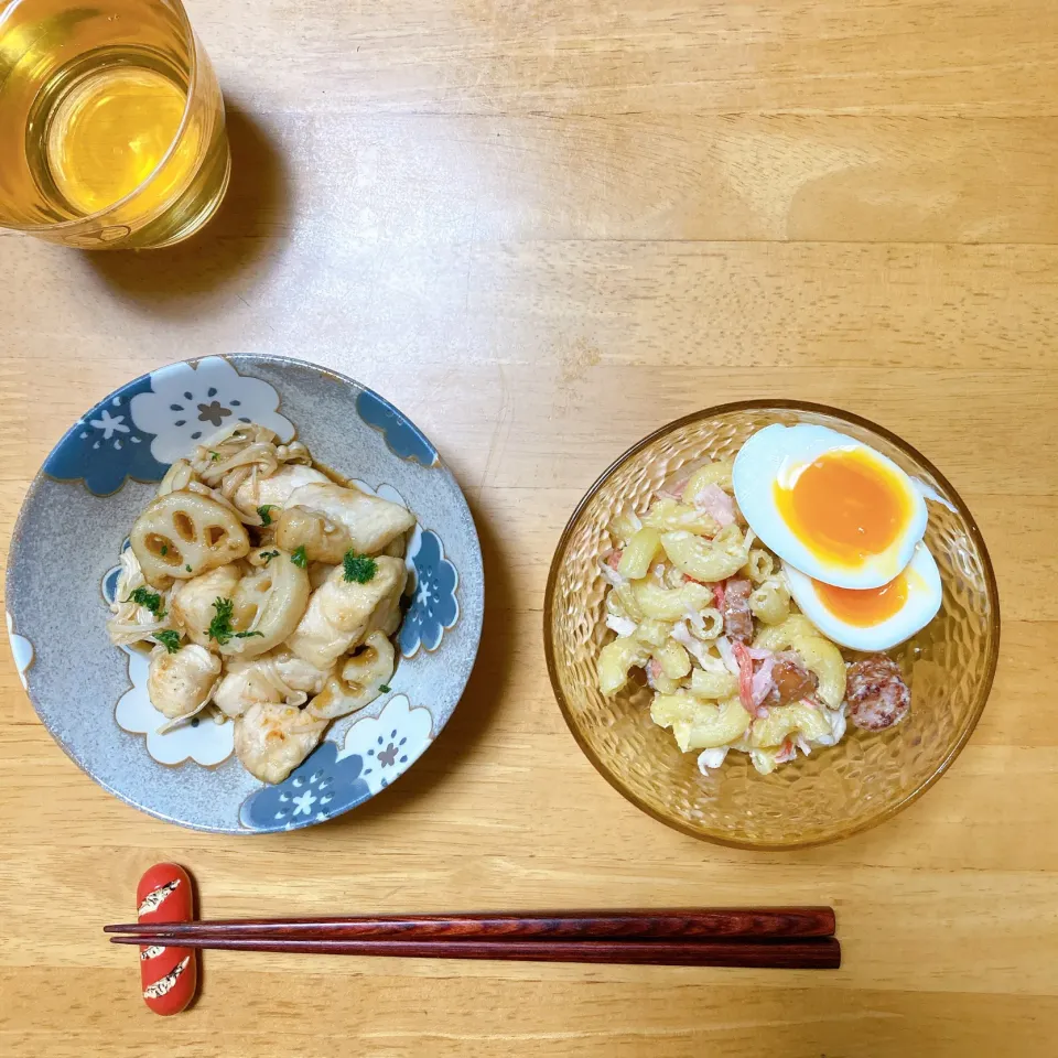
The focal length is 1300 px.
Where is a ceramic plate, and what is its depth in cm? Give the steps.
Location: (116, 676)
Endpoints: (10, 619), (479, 563)
Apparent size = √((479 − 10)² + (619 − 563)²) = 472 px
Real size ≈ 14.1 cm
Depth = focal length × real size / apparent size = 1300 × 14.1 / 472 = 38.8 cm
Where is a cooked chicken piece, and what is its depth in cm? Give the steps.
Location: (356, 514)
Endpoints: (293, 492), (406, 531)
Apparent size = √((406 − 293)² + (531 − 492)²) = 120 px
Real size ≈ 3.5 cm
Depth = focal length × real size / apparent size = 1300 × 3.5 / 120 = 37.9 cm
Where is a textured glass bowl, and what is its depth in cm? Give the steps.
Location: (821, 775)
Endpoints: (547, 593), (976, 719)
Apparent size = √((976 − 547)² + (719 − 593)²) = 447 px
Real size ≈ 13.2 cm
Depth = focal length × real size / apparent size = 1300 × 13.2 / 447 = 38.4 cm
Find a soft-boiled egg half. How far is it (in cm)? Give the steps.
Location: (829, 505)
Endpoints: (738, 452), (913, 553)
Apparent size = √((913 − 738)² + (553 − 452)²) = 202 px
Real size ≈ 5.7 cm
Depth = focal length × real size / apparent size = 1300 × 5.7 / 202 = 36.7 cm
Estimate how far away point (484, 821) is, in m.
0.41
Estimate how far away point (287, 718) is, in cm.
39.1
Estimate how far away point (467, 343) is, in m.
0.41
